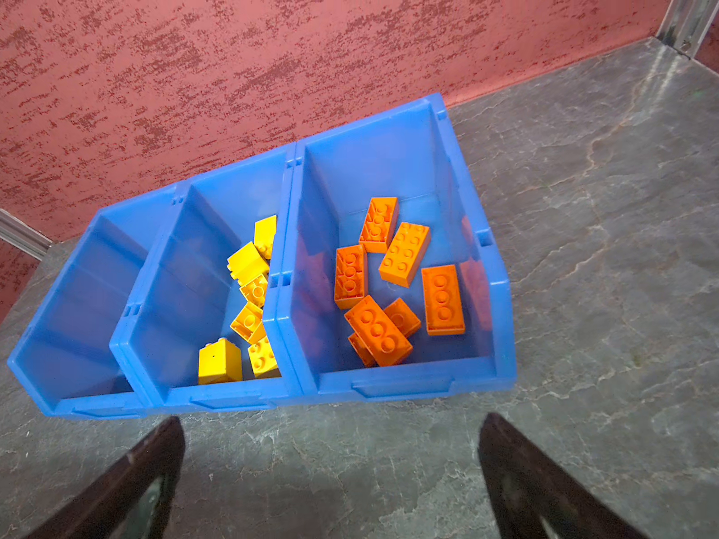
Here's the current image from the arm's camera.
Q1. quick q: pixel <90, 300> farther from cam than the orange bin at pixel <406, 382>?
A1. yes

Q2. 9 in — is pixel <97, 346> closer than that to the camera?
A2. no

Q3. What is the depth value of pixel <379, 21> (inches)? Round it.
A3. 15 in

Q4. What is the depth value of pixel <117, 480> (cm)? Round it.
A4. 6 cm

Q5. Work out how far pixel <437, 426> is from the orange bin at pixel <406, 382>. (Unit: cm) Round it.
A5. 6 cm

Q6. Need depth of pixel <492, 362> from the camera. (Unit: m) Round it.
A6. 0.22 m

